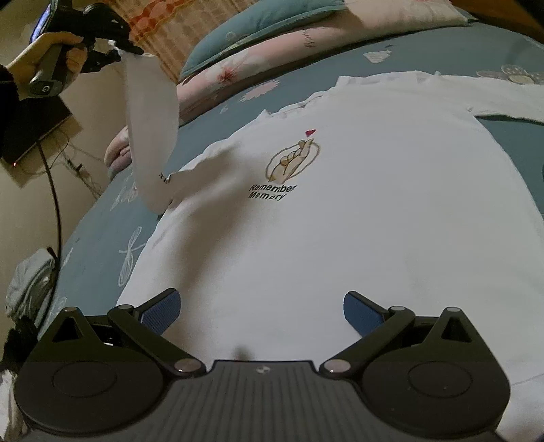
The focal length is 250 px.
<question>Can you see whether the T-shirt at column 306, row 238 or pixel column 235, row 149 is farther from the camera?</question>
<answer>Pixel column 235, row 149</answer>
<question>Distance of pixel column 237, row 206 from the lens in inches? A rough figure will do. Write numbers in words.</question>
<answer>Twelve inches</answer>
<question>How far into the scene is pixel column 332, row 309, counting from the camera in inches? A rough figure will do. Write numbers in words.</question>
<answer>Six inches</answer>
